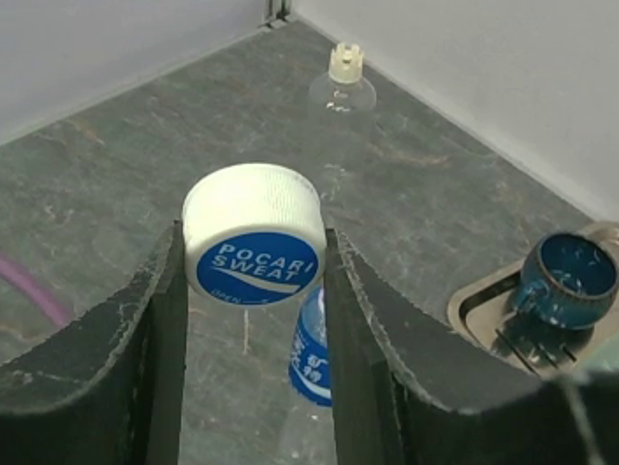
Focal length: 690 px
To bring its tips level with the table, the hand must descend 45.5 cm.
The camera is 57.2 cm above the table.
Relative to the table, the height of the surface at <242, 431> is 0.0 cm.
